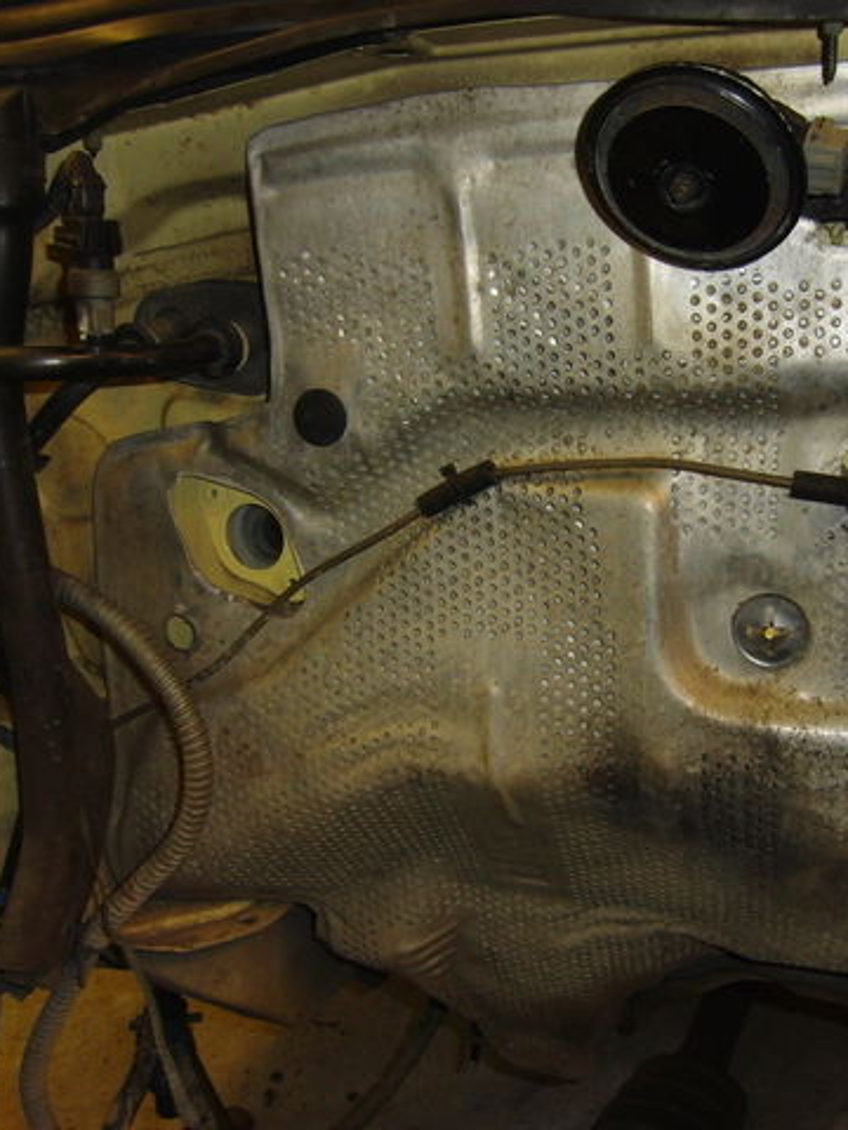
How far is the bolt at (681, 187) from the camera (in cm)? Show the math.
Endpoints: (659, 187), (711, 187)
True size ≈ 2.3 cm
Size in the image = 711 - 659 = 52 px
Focal length ≈ 1050 px
Depth = focal length × true size / size in the image = 1050 × 2.3 / 52 = 46.4 cm
